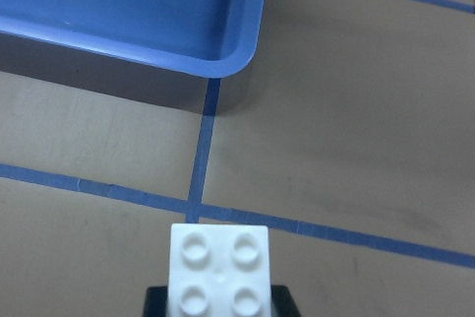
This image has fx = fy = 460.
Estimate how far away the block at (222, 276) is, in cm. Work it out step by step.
True span: about 3.1 cm
Edge pixels: (169, 275), (269, 278)
Apparent span = sqrt((269 - 169)^2 + (278 - 275)^2) = 100 px
Distance = focal length * true span / apparent span = 460 * 3.1 / 100 = 14.3 cm
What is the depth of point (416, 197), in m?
0.35
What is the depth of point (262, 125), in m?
0.36
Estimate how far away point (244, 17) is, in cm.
36.2
